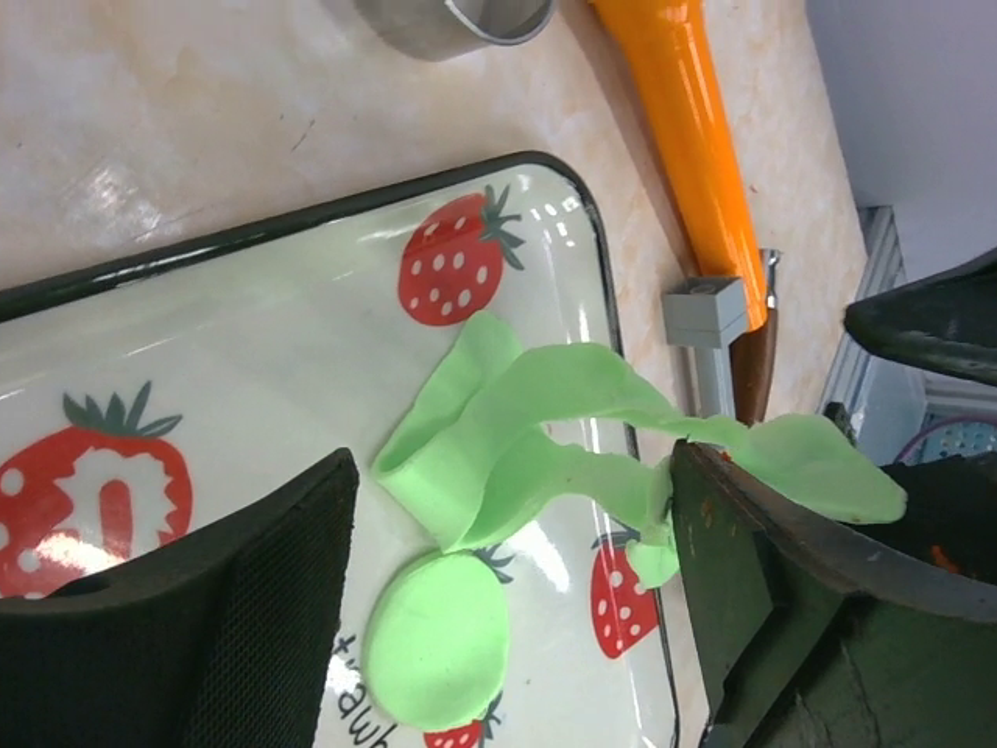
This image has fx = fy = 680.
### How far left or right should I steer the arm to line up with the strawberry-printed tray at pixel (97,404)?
The lateral shift required before the jaws line up with the strawberry-printed tray is 4.1 inches left.

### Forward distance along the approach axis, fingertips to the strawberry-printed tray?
Projected onto the approach axis, the distance from the fingertips to the strawberry-printed tray comes to 0.7 inches.

